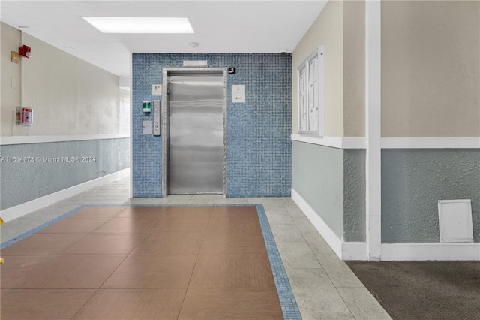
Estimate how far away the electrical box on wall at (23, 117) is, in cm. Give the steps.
Edge pixels: (24, 106), (24, 125)
Real size ≈ 24.7 cm
Apparent size = 125 − 106 = 19 px
Focal length ≈ 350 px
Depth = focal length × real size ÷ apparent size = 350 × 24.7 ÷ 19 = 455.0 cm
